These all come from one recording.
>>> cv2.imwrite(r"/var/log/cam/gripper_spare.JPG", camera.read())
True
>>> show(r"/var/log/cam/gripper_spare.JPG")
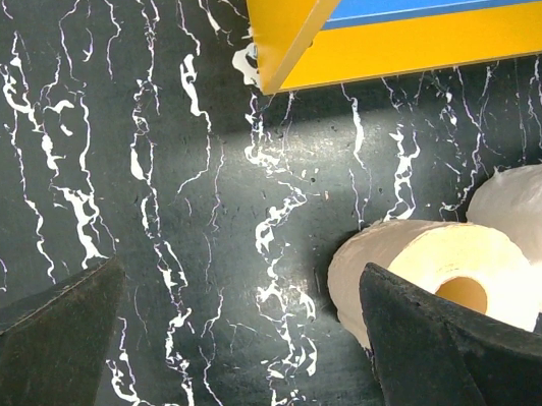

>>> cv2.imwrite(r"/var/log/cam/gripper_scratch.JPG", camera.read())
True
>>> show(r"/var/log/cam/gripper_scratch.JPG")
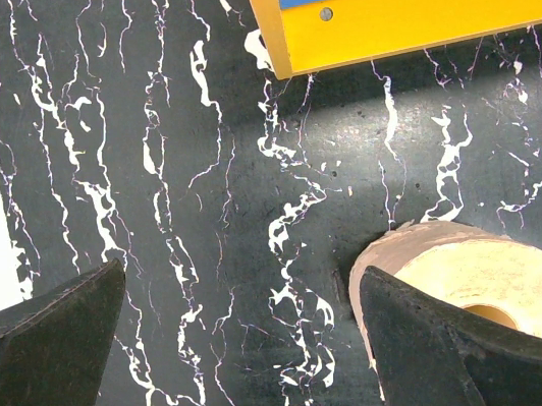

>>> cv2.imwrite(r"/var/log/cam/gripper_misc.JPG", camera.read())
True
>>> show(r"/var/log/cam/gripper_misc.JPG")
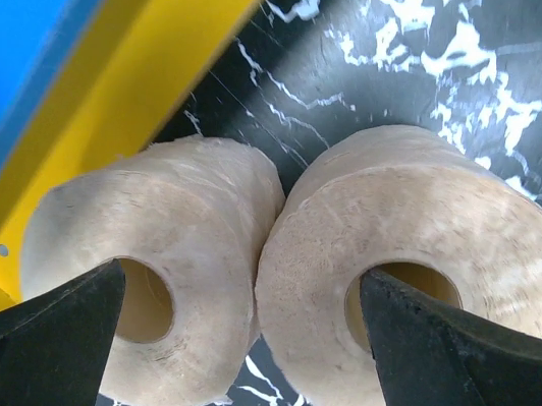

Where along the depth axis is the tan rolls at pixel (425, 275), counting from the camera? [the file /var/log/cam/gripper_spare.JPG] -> roughly 10.4 inches
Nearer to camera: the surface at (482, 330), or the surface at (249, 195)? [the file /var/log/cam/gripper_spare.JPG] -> the surface at (482, 330)
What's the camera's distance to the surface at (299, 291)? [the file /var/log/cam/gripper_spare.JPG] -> roughly 14.2 inches
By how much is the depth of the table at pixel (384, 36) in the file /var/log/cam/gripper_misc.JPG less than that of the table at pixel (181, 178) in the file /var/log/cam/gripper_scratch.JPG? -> 4.6 inches
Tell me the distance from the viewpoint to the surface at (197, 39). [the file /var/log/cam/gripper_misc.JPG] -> roughly 8.6 inches
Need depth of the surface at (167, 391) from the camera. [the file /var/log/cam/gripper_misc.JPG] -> roughly 6.7 inches
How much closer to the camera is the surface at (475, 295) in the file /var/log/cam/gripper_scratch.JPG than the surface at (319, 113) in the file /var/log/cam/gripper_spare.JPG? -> 5.8 inches
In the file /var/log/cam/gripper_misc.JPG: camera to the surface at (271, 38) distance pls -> roughly 8.8 inches
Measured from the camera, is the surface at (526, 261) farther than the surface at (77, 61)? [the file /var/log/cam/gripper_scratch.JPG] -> no
